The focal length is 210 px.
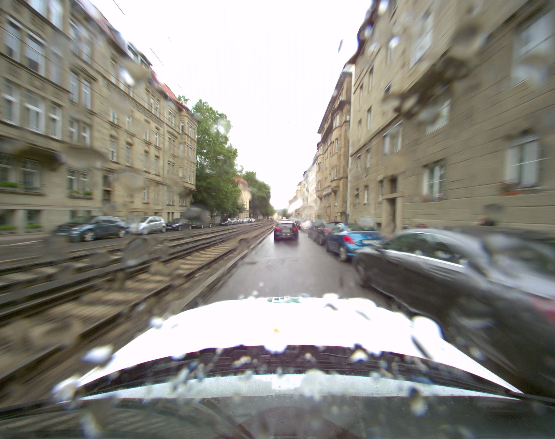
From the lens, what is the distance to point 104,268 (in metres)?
5.59

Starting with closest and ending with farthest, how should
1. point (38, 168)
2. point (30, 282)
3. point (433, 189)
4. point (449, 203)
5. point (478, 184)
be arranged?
point (30, 282), point (478, 184), point (449, 203), point (433, 189), point (38, 168)

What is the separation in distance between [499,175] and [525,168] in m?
0.58

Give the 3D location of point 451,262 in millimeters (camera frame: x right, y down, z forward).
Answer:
(2018, 522, 2459)

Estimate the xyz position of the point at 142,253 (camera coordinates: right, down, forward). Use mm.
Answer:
(-5329, 1335, 7998)

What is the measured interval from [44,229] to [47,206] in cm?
155

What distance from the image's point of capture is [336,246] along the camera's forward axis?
332 inches

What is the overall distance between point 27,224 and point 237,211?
46.3 meters

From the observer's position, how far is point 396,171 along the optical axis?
12.1 metres

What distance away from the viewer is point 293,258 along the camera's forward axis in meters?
8.01

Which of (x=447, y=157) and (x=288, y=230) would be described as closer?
(x=447, y=157)

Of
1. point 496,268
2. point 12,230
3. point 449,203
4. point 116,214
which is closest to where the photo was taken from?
point 496,268

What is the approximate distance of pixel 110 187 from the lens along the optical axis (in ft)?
64.7

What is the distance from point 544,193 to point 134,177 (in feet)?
92.9

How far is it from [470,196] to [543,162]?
2.17 m

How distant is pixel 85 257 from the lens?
7.14 meters

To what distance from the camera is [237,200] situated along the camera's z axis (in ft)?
176

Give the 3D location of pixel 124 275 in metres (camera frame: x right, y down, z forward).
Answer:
(-3.89, 1.41, 5.17)

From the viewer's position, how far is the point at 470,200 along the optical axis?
7.48m

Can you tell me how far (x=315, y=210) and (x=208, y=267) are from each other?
37.3 meters

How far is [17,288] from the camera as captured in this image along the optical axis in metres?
4.22

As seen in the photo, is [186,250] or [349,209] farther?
[349,209]

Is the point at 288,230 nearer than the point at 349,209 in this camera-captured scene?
Yes
